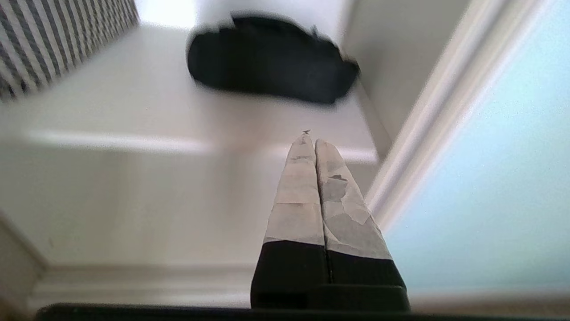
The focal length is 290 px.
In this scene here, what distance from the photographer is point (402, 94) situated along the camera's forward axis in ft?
1.629

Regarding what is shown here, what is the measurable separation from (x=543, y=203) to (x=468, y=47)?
0.456m

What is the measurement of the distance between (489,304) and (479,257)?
332 mm

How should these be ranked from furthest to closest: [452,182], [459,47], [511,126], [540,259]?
[540,259] > [452,182] > [511,126] > [459,47]

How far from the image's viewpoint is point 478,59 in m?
0.346

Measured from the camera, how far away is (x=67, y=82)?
54.7 cm

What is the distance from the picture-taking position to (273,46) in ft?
1.747

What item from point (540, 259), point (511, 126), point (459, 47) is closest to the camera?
point (459, 47)

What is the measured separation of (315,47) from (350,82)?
106 mm

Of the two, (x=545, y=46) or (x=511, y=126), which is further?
(x=511, y=126)

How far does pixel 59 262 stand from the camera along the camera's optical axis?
29.14 inches

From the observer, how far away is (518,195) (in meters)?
0.548

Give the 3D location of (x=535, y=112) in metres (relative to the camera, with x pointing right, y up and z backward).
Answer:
(0.358, 0.074, -0.407)

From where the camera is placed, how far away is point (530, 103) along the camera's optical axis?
39.5cm

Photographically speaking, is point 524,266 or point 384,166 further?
point 524,266

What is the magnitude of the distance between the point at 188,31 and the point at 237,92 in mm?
286

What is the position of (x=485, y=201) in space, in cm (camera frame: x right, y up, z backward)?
(38.6, -7.2, -55.2)

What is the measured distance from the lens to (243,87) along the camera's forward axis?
582 mm

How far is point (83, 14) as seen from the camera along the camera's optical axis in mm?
559

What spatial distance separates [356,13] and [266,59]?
0.300m

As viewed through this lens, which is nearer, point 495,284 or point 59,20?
point 59,20

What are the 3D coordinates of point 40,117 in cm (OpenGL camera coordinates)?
(-41.2, 7.9, -47.8)

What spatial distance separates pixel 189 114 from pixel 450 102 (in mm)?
433
